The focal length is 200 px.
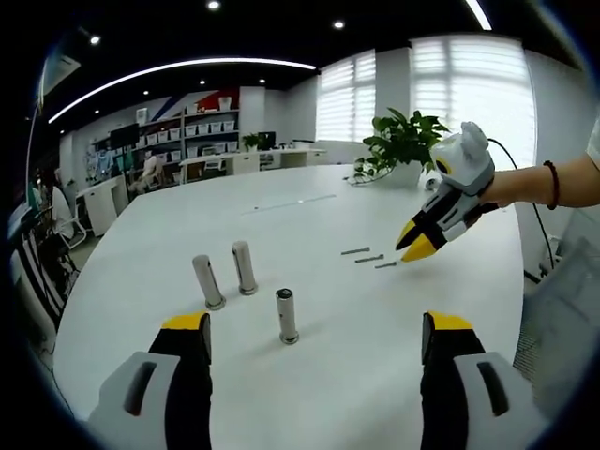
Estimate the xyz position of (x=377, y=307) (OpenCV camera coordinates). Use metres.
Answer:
(0.075, 0.092, 0.210)

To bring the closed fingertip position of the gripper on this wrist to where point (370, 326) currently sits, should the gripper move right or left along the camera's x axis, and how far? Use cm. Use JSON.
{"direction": "right", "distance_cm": 5.8}

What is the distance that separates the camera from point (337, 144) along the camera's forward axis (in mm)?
3627

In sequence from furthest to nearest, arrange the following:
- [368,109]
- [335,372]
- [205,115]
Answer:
[205,115], [368,109], [335,372]

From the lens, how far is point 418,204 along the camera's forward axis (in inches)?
22.75

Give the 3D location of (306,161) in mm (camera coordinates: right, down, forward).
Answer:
(-115, -1159, 3304)

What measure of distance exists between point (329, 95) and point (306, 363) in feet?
14.845

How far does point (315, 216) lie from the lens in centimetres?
45.8

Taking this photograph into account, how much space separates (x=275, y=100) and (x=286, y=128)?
96.3 centimetres

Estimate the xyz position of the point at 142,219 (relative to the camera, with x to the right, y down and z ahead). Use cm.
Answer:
(-50.6, -2.6, 42.9)

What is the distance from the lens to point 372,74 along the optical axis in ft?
8.176

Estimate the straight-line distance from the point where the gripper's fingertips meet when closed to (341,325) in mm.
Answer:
88

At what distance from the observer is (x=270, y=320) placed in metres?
0.192

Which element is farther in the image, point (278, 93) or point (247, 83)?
point (278, 93)

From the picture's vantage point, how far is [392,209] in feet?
1.698

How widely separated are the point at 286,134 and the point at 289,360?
5.994m

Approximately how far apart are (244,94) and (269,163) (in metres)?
2.361

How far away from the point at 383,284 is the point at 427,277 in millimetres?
76

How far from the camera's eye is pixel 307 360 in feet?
0.491

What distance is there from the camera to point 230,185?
761 mm

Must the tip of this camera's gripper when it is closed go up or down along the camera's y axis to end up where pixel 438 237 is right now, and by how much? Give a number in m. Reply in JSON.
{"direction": "up", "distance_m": 0.047}

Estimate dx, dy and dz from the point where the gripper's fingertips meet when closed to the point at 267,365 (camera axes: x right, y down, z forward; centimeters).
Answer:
(-4.4, 6.3, 2.7)

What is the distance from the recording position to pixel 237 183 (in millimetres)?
791

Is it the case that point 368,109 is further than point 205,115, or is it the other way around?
point 205,115

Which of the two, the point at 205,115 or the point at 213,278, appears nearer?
the point at 213,278

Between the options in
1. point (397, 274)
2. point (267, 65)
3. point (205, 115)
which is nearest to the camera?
point (397, 274)

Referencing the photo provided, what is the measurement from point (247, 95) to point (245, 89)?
201mm
